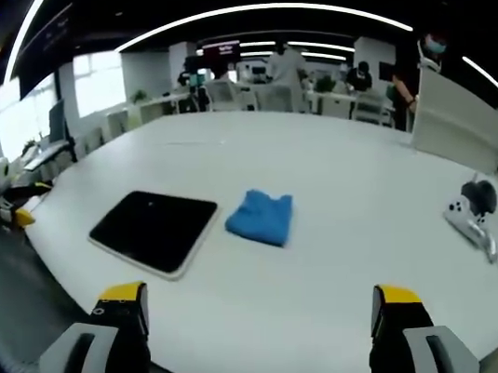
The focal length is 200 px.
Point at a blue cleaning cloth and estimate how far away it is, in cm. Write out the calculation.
Pixel: (262, 218)
Edges: (234, 212), (290, 221)
Span in the image = sqrt((290 - 234)**2 + (221 - 212)**2) = 57 px
Actual span ~ 8.7 cm
Distance from the camera = focal length * actual span / span in the image = 200 * 8.7 / 57 = 30.5 cm
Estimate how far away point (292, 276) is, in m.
0.224
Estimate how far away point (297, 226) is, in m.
0.296
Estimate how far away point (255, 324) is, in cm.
17.6
